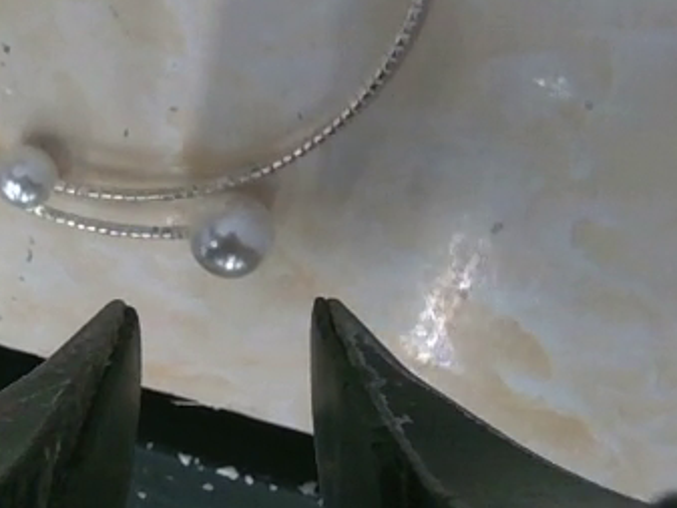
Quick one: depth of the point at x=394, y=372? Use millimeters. about 110 millimetres
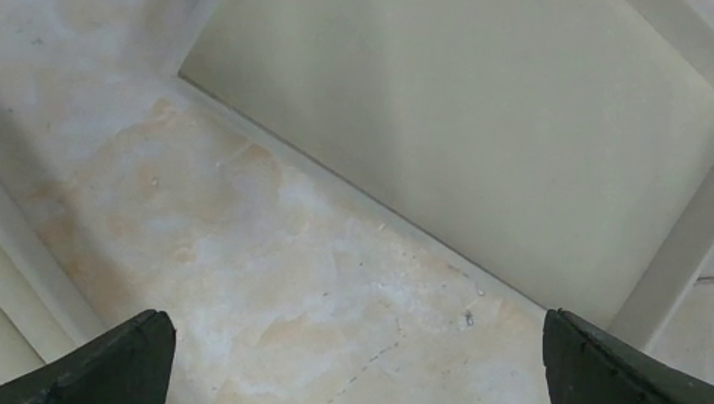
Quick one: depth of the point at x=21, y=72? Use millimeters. about 208 millimetres
